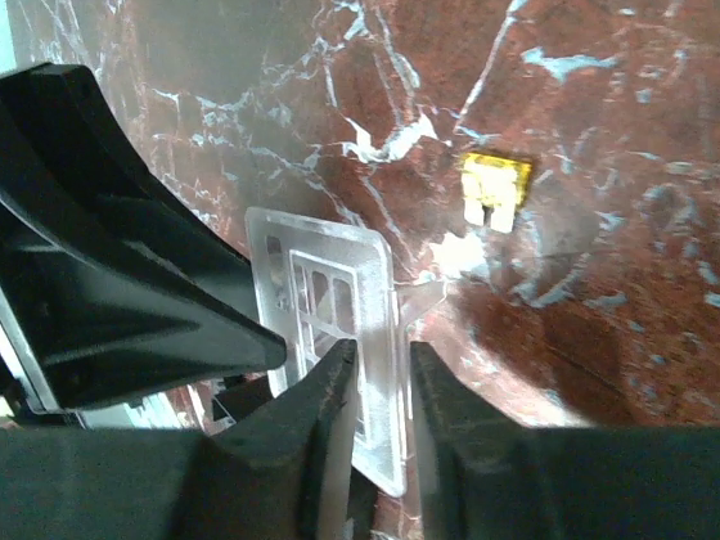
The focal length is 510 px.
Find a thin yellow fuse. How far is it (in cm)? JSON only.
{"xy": [495, 180], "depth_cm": 12.9}
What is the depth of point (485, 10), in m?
0.121
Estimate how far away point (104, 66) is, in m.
0.335
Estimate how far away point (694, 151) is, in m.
0.096
